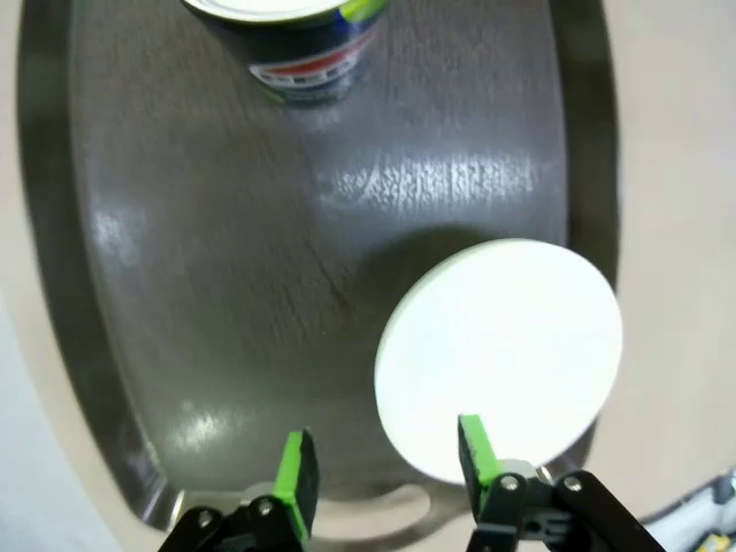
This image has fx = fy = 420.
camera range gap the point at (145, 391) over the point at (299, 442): 7.3 centimeters.
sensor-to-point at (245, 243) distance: 17.9 centimeters.
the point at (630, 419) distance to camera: 28.2 centimeters.
